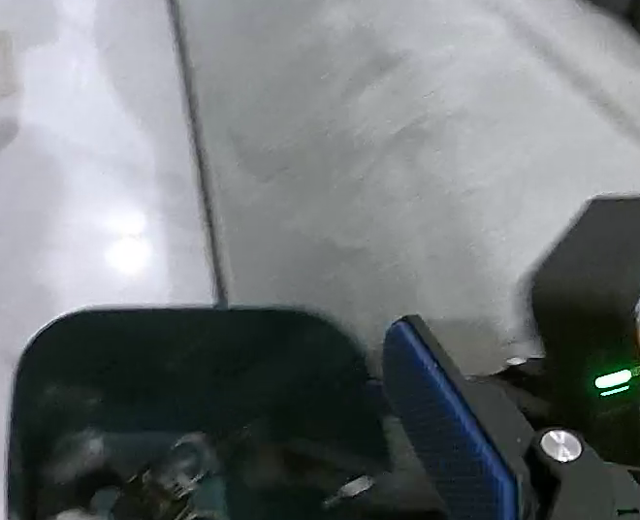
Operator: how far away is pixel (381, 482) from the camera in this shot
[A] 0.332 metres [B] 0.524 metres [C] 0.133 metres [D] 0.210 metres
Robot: [D] 0.210 metres
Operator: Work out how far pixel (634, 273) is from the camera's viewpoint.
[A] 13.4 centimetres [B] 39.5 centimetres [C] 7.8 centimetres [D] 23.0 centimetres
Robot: [A] 13.4 centimetres
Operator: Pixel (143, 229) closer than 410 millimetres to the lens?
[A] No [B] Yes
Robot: [A] No
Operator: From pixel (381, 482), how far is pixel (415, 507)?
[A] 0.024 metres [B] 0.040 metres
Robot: [A] 0.024 metres
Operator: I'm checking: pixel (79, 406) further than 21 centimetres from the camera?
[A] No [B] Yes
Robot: [B] Yes
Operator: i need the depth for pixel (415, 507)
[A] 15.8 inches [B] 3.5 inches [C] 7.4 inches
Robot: [C] 7.4 inches
